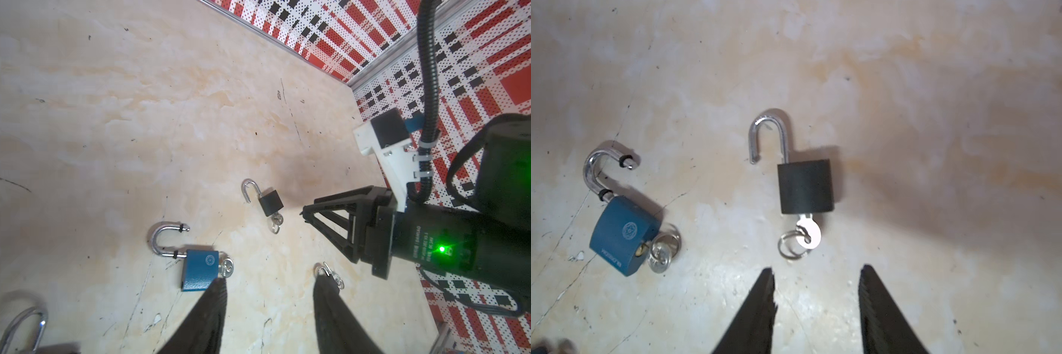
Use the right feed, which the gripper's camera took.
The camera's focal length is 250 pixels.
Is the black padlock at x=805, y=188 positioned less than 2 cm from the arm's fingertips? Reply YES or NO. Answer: NO
